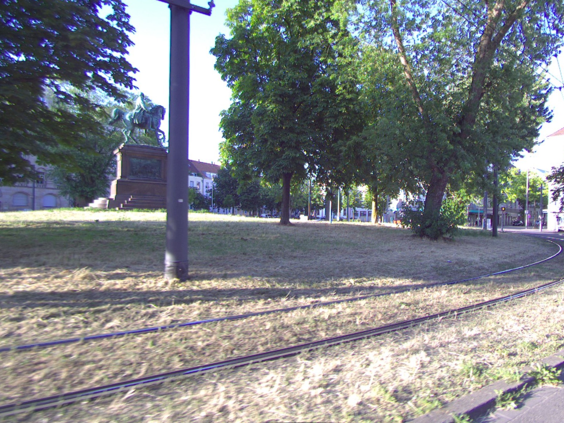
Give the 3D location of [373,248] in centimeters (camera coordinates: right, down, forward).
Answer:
(324, 124, 1200)

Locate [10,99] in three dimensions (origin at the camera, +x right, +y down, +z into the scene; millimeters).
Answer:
(-5247, -2081, 7146)

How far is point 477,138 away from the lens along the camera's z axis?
1363 cm

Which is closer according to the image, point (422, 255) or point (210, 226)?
point (422, 255)

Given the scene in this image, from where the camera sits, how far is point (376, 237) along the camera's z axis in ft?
51.5

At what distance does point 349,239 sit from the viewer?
14.0m

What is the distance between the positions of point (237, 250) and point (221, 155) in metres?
14.9

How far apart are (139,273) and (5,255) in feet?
11.4

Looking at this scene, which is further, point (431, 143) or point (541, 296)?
point (431, 143)

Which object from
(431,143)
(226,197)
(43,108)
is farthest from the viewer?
(226,197)

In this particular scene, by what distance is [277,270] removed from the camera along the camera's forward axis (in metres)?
7.91

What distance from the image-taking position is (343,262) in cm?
927

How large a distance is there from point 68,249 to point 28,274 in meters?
2.52

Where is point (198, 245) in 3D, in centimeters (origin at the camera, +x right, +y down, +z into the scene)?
(-251, 99, 1071)

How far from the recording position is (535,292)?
6.99m

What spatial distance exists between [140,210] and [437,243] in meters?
22.8

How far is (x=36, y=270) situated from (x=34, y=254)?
1.74 metres

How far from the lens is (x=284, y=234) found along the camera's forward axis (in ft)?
49.7

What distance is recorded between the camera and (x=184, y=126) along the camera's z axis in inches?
266

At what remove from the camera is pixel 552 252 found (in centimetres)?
1508

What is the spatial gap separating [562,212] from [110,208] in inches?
2479

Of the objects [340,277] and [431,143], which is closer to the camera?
[340,277]

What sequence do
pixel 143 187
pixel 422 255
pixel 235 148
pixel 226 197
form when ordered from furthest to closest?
pixel 226 197 > pixel 143 187 > pixel 235 148 > pixel 422 255
